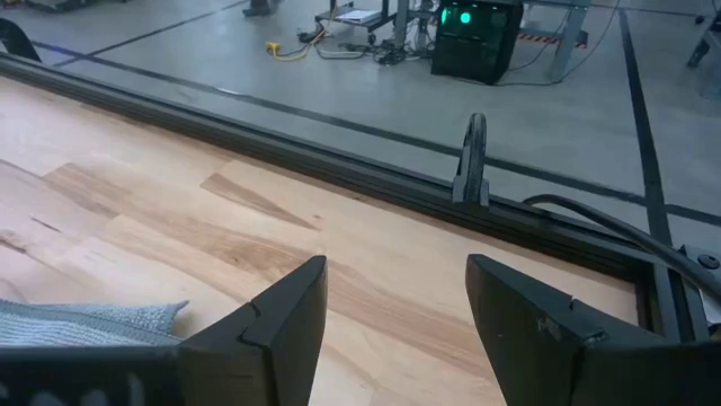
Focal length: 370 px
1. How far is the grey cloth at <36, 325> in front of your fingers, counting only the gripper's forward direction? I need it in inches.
1.8
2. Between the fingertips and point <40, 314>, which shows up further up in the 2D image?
the fingertips
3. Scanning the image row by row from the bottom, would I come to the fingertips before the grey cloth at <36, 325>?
no
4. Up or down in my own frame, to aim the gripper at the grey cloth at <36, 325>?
down
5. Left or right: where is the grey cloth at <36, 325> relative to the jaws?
left
